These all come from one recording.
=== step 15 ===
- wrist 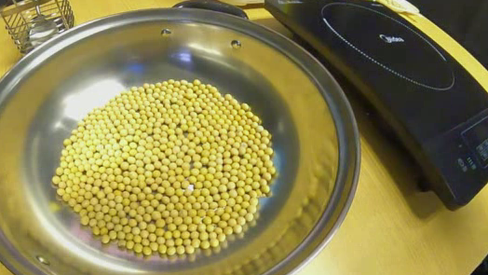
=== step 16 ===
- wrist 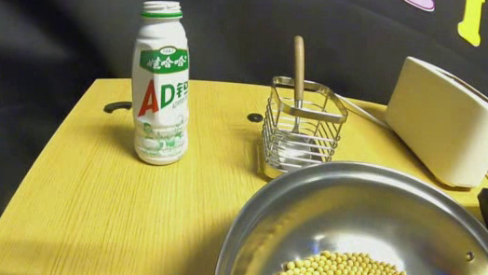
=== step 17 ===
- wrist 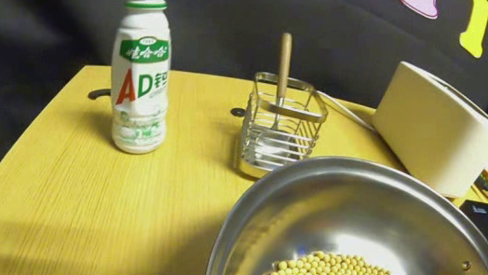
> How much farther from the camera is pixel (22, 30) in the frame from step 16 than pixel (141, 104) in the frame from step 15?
19.3 centimeters.
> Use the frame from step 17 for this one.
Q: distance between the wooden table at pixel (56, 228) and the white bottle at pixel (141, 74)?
18.1 centimeters.
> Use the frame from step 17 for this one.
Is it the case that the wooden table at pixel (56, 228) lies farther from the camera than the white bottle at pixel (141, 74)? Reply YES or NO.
NO.
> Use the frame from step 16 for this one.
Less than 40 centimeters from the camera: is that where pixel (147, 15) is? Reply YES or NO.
YES.
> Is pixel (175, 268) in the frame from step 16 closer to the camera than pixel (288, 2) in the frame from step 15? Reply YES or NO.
YES.
